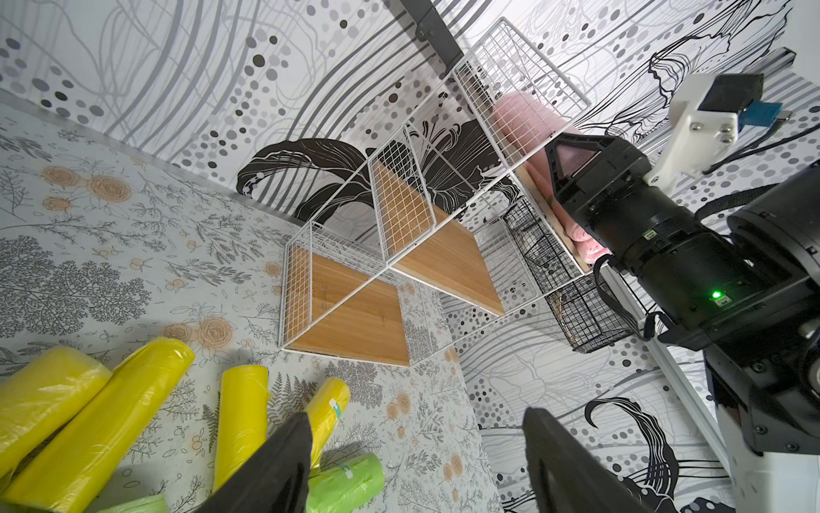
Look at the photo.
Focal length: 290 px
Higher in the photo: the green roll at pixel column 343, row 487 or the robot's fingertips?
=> The robot's fingertips
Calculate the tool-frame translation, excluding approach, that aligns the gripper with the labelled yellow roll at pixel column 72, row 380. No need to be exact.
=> 12 inches left; 4 inches down
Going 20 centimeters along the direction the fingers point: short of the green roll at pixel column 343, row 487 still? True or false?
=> False
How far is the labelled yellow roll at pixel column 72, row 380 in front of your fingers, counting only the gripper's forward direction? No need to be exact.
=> Around 5 inches
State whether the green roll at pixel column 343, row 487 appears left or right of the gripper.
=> Left
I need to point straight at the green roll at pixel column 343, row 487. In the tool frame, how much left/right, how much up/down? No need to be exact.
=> 4 inches left; 13 inches down
